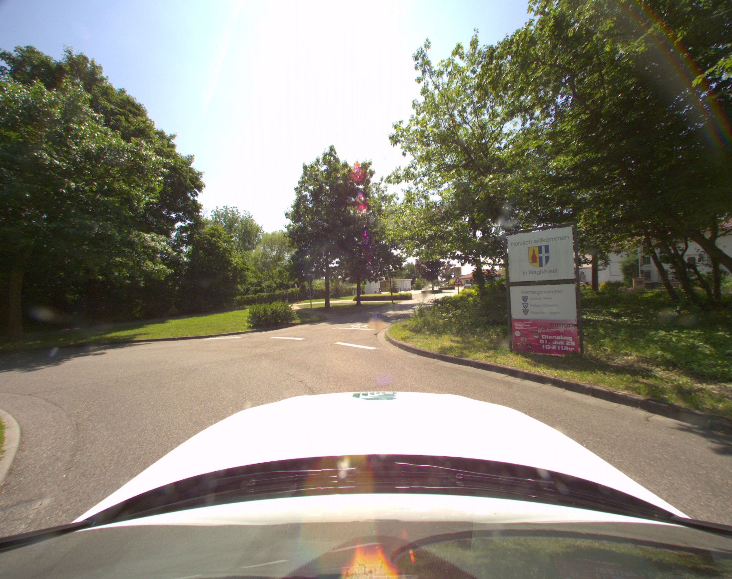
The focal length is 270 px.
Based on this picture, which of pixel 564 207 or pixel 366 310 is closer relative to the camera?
pixel 564 207

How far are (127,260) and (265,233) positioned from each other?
34780 millimetres

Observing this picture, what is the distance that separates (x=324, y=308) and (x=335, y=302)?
10329 mm

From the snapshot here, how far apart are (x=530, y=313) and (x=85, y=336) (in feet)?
57.5

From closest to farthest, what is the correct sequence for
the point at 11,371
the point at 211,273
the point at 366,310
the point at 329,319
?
the point at 11,371
the point at 329,319
the point at 366,310
the point at 211,273

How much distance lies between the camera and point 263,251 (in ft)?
134

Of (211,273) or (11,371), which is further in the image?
(211,273)

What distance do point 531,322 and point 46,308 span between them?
958 inches

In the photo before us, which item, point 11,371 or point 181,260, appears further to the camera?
point 181,260

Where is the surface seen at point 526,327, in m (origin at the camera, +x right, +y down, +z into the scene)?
(3.30, 0.83, 5.83)

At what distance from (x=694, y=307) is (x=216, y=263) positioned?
28.6 metres

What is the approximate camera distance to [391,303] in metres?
27.5

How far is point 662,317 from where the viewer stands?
829 cm

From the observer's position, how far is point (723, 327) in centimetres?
591

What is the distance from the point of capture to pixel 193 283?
22.7 m

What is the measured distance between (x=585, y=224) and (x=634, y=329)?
592 cm

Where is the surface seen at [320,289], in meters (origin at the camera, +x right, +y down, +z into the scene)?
(-7.98, 0.24, 42.75)

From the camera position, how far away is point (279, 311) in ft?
44.3

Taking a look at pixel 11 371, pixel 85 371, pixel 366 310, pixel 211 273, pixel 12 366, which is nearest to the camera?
pixel 85 371

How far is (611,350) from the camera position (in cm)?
531

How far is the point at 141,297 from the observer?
19.8m

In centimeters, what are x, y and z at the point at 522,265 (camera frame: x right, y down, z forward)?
(324, -48, 589)

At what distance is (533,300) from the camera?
578 cm
